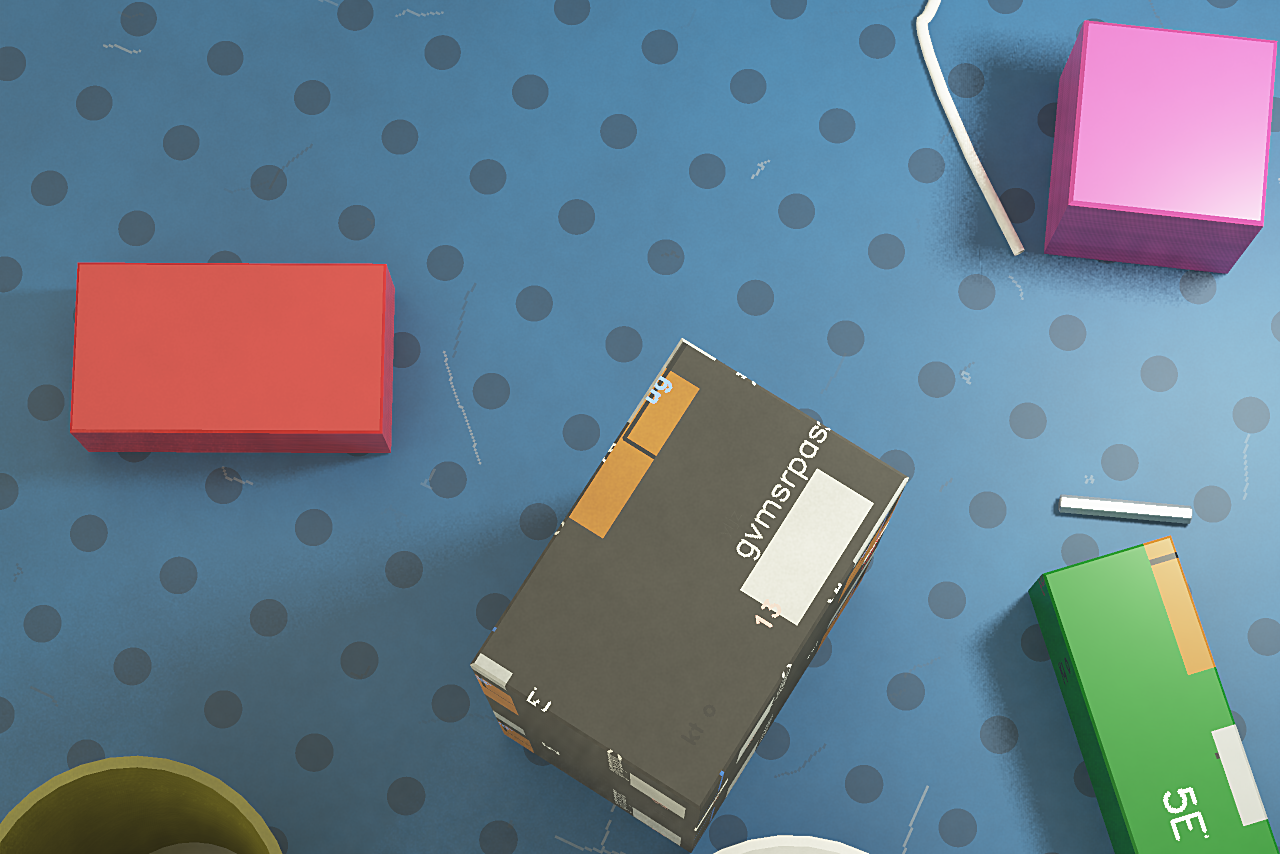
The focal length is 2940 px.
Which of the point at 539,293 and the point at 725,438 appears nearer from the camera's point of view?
the point at 725,438

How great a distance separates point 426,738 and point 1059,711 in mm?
189

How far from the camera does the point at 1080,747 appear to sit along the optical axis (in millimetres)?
872

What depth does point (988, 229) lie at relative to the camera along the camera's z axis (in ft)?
2.976

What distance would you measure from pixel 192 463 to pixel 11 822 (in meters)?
0.160

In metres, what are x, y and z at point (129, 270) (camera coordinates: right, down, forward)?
(-0.152, -0.047, 0.873)

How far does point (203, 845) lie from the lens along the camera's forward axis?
86.6 cm

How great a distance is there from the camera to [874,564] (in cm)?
88.6

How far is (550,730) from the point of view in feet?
2.468

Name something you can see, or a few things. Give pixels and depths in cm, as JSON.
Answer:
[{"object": "block", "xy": [1161, 147], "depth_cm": 85.3}, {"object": "box", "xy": [233, 357], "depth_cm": 86.8}]

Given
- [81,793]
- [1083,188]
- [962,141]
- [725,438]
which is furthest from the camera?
[962,141]

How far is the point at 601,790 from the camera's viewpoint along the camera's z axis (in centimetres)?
84.8

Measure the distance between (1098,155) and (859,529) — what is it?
18.9 centimetres

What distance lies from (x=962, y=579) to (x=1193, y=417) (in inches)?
3.43

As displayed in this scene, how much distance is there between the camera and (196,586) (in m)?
0.886

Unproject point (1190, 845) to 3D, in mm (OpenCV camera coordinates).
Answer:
(156, 119, 834)

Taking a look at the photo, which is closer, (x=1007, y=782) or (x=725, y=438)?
(x=725, y=438)

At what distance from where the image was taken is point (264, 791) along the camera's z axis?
87.3 centimetres
